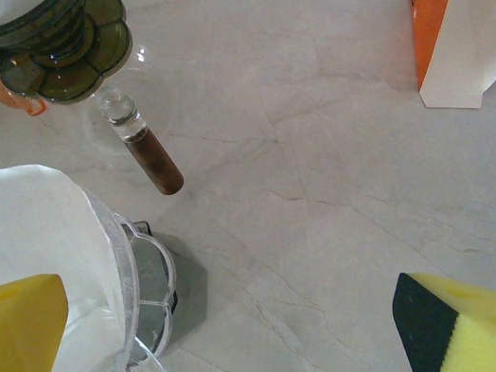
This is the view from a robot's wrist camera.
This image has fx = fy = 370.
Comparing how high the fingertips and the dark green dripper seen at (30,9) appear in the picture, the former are lower.
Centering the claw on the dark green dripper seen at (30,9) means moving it 0.096 meters to the left and 0.056 meters up.
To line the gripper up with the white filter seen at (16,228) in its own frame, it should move 0.092 meters to the left and 0.027 meters down.
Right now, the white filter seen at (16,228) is 0.113 meters from the gripper tips.
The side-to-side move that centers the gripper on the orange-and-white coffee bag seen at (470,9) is 0.231 meters to the right.
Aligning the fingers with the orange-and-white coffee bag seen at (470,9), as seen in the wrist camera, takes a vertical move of 0.040 meters up.
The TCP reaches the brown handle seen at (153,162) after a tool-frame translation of 0.054 meters to the left, 0.053 meters down and 0.170 meters forward.
